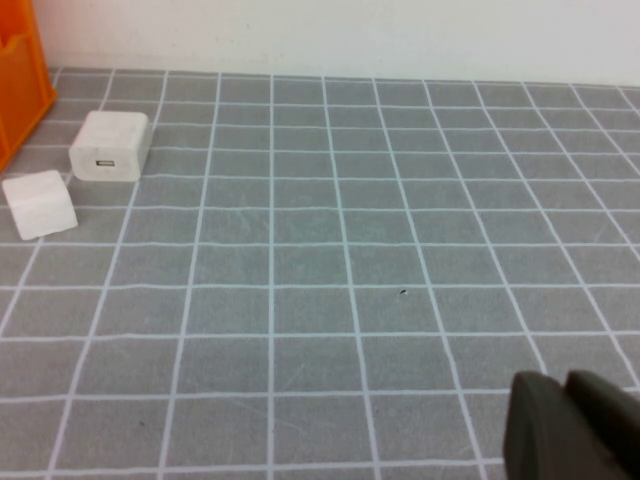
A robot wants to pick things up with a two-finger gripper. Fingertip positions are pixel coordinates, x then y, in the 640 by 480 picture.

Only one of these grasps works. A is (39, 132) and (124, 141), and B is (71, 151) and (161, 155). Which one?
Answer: B

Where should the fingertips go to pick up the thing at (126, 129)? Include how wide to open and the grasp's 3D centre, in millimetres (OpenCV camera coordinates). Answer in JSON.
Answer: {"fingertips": [[66, 153], [166, 155]], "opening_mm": 69, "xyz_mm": [-144, -71, 438]}

